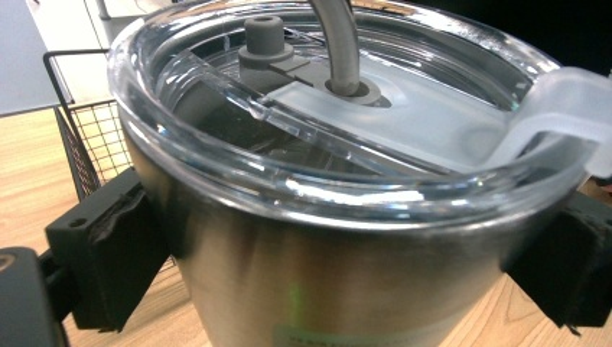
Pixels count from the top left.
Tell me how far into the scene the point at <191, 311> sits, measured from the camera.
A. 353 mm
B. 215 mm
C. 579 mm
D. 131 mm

B

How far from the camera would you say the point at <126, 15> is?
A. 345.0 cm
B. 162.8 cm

B

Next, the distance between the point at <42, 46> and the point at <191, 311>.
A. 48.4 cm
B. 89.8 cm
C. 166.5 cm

C

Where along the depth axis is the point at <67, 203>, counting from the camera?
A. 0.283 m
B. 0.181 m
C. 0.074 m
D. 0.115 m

A

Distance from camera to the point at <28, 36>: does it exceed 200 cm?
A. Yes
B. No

B

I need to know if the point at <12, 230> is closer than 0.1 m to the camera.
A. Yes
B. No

B

